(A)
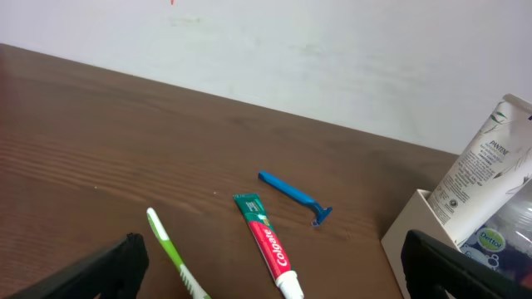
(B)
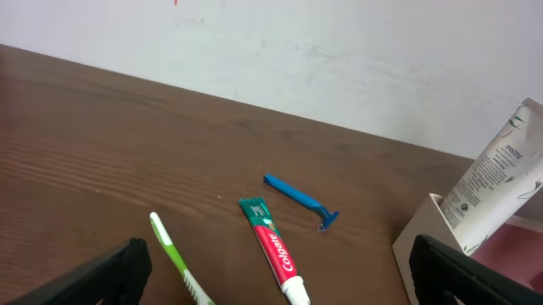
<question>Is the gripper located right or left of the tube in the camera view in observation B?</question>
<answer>left</answer>
